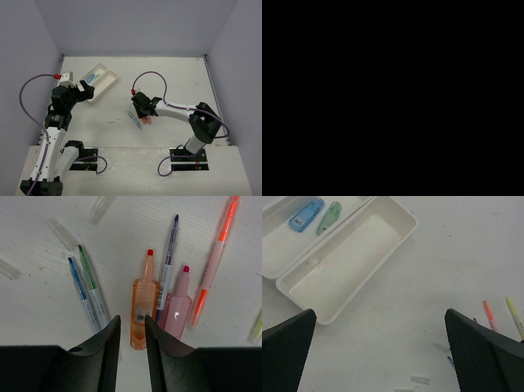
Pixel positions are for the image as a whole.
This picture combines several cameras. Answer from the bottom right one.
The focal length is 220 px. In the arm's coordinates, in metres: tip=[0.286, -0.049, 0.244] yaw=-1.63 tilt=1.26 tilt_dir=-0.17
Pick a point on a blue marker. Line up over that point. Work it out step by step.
Blue marker: pixel (307, 215)
Going straight down, the gripper lands at: (334, 354)
Gap right in the image ≈ -0.076 m
Gap up in the image ≈ 0.240 m
Image right, in the arm's axes = (cos(yaw), sin(yaw)) = (cos(-1.63), sin(-1.63)) = (-0.059, -0.998)
Image up, in the arm's axes = (-sin(yaw), cos(yaw)) = (0.998, -0.059)
Move = gap right × image right + gap up × image up = -0.076 × (-0.059, -0.998) + 0.240 × (0.998, -0.059) = (0.244, 0.062) m
Target = tip + move = (0.286, -0.049) + (0.244, 0.062) = (0.530, 0.013) m
Distance to move = √(0.244² + 0.062²) = 0.252 m
Lined up to begin with (within 0.02 m)? 0.252 ≥ 0.02, so no
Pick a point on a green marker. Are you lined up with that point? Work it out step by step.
Green marker: pixel (329, 217)
Going straight down, the gripper lands at: (334, 354)
Gap right in the image ≈ -0.038 m
Gap up in the image ≈ 0.243 m
Image right, in the arm's axes = (cos(yaw), sin(yaw)) = (cos(-1.63), sin(-1.63)) = (-0.059, -0.998)
Image up, in the arm's axes = (-sin(yaw), cos(yaw)) = (0.998, -0.059)
Move = gap right × image right + gap up × image up = -0.038 × (-0.059, -0.998) + 0.243 × (0.998, -0.059) = (0.245, 0.024) m
Target = tip + move = (0.286, -0.049) + (0.245, 0.024) = (0.531, -0.025) m
Distance to move = √(0.245² + 0.024²) = 0.246 m
Lined up (within 0.02 m)? 0.246 ≥ 0.02, so no
